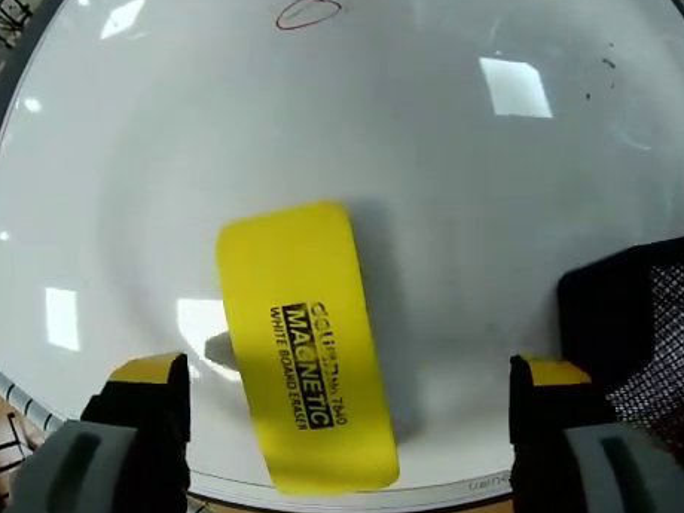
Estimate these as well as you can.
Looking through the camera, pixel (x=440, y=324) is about 5 in away.
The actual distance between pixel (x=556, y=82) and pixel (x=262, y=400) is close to 9 in.
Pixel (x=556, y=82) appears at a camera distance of 5 in.
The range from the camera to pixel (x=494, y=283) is 5 in.
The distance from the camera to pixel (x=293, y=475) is 4 in.
